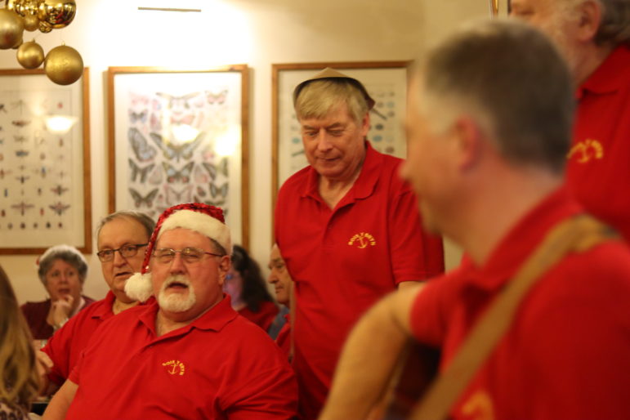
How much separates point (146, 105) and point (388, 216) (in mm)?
2829

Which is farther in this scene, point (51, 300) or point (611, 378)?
point (51, 300)

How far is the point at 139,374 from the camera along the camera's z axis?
2256 mm

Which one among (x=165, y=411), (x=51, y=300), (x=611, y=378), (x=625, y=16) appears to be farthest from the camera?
(x=51, y=300)

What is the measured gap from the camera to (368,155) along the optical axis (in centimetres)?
242

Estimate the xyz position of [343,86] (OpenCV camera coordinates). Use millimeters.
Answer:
(93, -402, 2387)

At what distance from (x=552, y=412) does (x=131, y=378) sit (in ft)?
5.62

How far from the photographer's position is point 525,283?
839 mm

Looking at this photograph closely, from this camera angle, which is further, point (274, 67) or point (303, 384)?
point (274, 67)

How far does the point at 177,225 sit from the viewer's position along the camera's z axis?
8.55 ft

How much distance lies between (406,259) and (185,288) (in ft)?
2.52

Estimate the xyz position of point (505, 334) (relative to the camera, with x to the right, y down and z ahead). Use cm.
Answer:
(22, 14, 84)

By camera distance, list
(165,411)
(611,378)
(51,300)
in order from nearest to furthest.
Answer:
(611,378), (165,411), (51,300)

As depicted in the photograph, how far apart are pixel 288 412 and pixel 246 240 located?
2.53 meters

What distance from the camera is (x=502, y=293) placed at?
2.82 ft

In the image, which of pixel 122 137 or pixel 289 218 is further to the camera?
pixel 122 137

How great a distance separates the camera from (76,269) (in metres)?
4.31

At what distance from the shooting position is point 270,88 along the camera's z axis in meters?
4.64

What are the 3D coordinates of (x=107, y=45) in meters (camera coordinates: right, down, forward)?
(-1.33, -1.06, 4.72)

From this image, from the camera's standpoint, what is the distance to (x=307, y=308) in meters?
2.39

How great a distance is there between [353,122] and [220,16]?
2.58m

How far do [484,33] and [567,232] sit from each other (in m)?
0.26

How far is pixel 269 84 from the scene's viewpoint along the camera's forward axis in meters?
4.65
